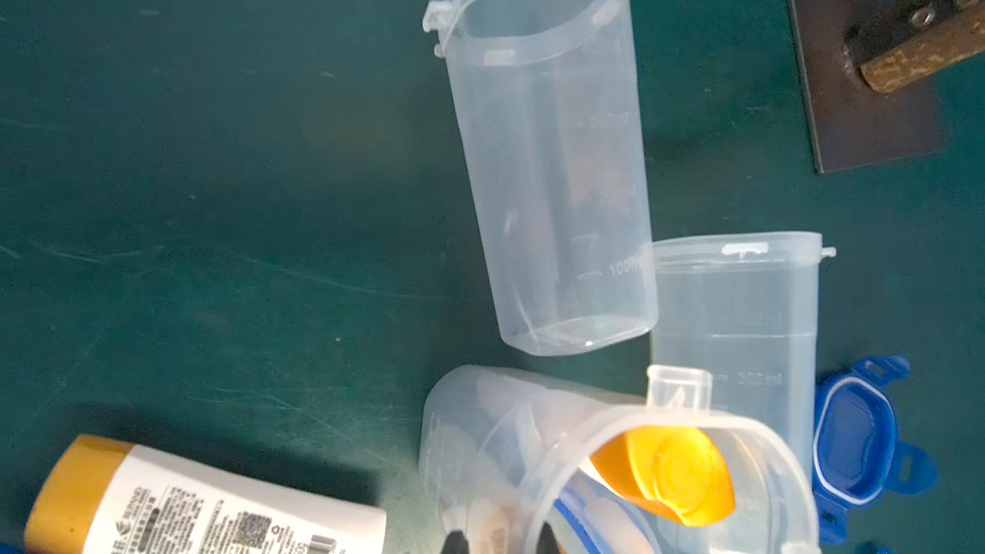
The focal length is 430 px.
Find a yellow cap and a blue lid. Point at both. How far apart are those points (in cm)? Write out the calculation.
Yellow cap: at (74, 489), depth ≈ 14.8 cm
Blue lid: at (863, 459), depth ≈ 30.3 cm
Offset in the image plane ≈ 40.9 cm
Depth offset = 30.3 - 14.8 = 15.5 cm
Total distance = √(offset in the image plane² + depth offset²) = √(40.9² + 15.5²) = 43.7 cm
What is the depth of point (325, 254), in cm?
19.6
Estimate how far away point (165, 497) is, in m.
0.157
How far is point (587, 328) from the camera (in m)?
0.169
